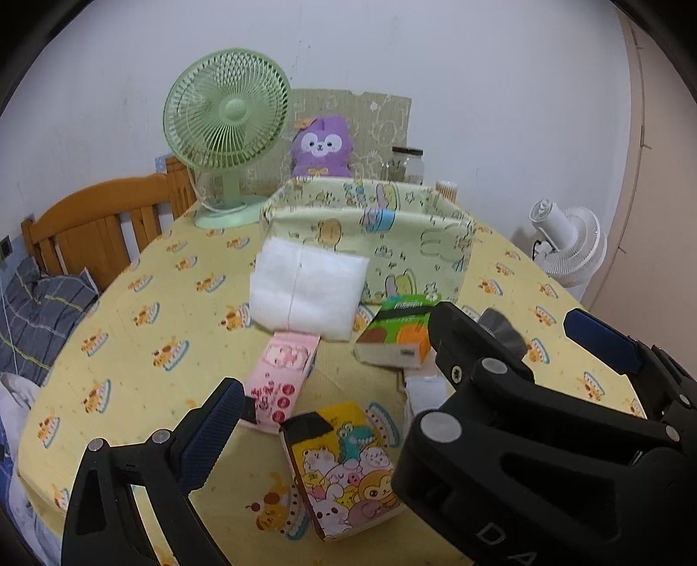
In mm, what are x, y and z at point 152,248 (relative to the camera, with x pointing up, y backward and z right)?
(98, -370, -351)

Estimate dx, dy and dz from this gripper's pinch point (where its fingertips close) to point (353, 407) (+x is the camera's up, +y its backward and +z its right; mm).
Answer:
(-26, -21, 1)

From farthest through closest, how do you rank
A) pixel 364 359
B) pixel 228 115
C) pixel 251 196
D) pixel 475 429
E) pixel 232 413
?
pixel 251 196 → pixel 228 115 → pixel 364 359 → pixel 232 413 → pixel 475 429

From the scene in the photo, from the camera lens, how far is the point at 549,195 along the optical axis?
71.8 centimetres

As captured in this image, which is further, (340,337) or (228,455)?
(340,337)

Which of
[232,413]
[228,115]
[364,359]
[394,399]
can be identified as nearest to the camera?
[232,413]

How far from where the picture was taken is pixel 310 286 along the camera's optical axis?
0.688 ft

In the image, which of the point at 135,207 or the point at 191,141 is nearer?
the point at 191,141

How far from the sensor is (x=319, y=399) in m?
0.182

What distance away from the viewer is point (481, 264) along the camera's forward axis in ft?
1.233

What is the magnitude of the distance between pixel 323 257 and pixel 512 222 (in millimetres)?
841

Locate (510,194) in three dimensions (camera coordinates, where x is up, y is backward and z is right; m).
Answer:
(0.360, -0.713, 0.520)

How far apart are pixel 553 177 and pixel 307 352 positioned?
1021mm

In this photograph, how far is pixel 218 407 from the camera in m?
0.084

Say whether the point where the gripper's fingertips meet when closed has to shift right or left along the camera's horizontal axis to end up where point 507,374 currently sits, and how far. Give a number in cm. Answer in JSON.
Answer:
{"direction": "right", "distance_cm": 4.0}

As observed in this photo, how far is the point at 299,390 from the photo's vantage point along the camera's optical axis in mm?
178

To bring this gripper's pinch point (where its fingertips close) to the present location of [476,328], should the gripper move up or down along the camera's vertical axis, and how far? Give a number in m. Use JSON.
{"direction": "up", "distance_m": 0.027}

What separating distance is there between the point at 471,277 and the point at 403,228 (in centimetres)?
16.7

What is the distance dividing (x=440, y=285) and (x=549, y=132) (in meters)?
0.867

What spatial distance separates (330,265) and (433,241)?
0.097 meters

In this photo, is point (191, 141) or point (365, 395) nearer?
point (365, 395)

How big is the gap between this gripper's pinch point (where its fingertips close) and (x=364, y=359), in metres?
0.079

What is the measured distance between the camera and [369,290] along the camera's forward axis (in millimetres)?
261

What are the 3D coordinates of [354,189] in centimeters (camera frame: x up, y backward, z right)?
(15.5, -33.9, 0.4)

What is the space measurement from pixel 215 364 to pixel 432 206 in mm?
308

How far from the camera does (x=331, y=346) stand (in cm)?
22.6

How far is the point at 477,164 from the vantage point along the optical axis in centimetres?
65.0
